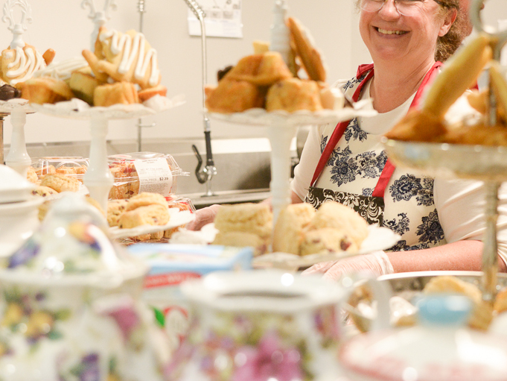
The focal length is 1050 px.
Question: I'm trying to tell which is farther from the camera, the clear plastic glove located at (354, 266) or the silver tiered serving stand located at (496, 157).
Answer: clear plastic glove

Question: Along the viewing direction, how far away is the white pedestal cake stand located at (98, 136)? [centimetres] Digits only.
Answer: 133.9

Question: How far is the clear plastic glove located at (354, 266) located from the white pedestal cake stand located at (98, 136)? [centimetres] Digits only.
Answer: 36.6

